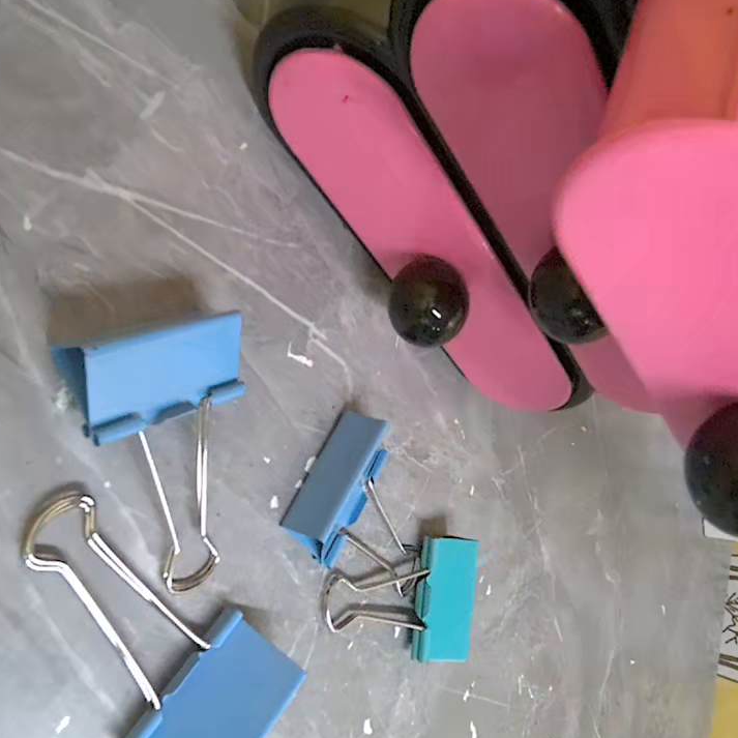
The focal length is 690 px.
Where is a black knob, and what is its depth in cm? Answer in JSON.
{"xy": [426, 294], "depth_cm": 24.6}
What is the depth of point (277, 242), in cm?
24.5
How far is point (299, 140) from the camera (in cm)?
23.0
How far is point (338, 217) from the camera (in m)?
0.267
